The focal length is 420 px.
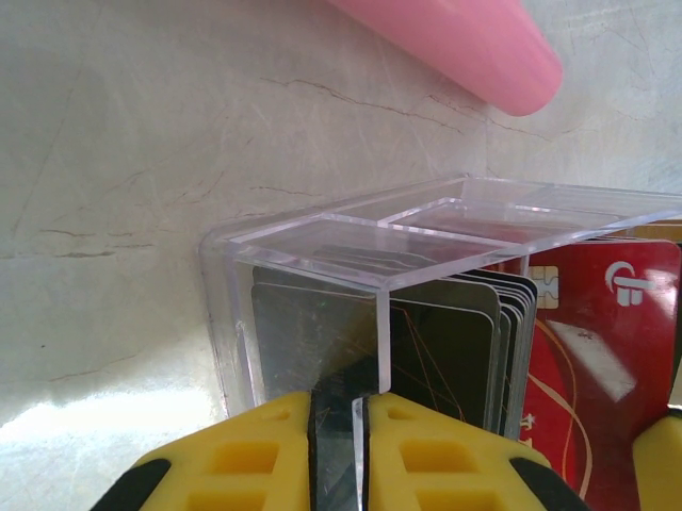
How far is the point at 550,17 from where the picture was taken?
0.150 metres

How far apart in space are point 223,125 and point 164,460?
6.8 centimetres

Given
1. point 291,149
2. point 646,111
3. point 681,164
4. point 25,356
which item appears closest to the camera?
point 25,356

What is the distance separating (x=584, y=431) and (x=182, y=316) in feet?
0.342

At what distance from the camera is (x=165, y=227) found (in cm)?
9.3

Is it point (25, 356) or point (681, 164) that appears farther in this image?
point (681, 164)

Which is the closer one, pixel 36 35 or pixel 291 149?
pixel 36 35

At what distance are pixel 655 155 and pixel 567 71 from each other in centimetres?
11.7

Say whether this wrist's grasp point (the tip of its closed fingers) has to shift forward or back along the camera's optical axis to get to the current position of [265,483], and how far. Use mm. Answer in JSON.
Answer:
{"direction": "back", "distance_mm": 36}

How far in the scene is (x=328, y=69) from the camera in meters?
0.105

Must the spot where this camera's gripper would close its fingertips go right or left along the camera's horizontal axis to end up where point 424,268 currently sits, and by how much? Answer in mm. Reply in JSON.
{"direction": "right", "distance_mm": 17}

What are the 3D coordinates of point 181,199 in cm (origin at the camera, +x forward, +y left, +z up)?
(9.3, 3.4, 1.3)

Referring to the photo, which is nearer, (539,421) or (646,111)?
(539,421)

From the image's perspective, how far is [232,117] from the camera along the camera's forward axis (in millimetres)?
95

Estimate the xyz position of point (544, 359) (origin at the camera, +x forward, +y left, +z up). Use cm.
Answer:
(10.2, -5.1, -2.5)

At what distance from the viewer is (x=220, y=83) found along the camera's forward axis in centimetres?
9.1

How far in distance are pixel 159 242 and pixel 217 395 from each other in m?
0.046

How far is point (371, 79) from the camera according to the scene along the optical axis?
113 millimetres

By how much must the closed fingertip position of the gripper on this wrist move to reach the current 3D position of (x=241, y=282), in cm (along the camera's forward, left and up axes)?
(1.0, 2.4, 2.9)

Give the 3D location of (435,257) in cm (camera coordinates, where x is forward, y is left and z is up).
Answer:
(8.9, -2.1, 0.0)

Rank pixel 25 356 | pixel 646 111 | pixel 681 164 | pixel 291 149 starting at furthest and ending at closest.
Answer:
pixel 681 164 → pixel 646 111 → pixel 291 149 → pixel 25 356

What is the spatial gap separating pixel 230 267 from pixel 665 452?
10.7cm

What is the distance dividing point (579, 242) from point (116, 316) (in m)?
0.104

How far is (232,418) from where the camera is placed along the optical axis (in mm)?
75

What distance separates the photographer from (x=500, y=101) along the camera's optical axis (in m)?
0.126

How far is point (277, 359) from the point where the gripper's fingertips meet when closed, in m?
0.021

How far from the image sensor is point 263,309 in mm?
102
